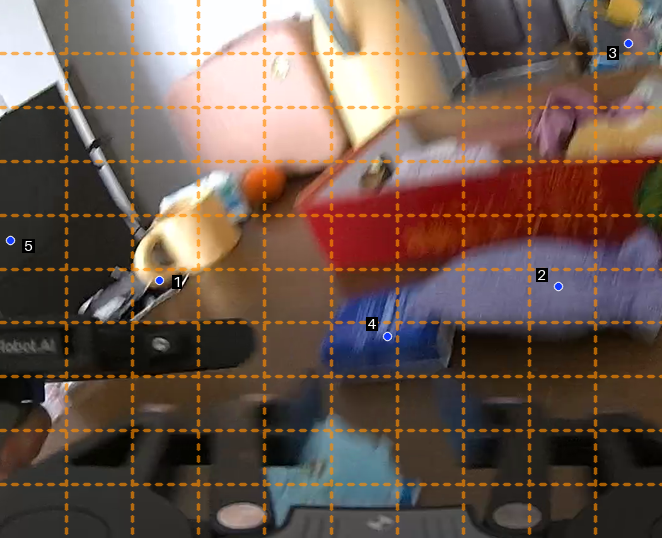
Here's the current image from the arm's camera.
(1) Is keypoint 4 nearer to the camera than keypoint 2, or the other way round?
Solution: keypoint 2
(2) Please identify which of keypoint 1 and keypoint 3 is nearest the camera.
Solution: keypoint 1
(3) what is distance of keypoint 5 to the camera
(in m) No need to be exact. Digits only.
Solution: 0.54
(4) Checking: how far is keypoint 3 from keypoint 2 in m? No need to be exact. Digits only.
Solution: 2.79
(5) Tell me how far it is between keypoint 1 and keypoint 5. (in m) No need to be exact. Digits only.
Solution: 0.24
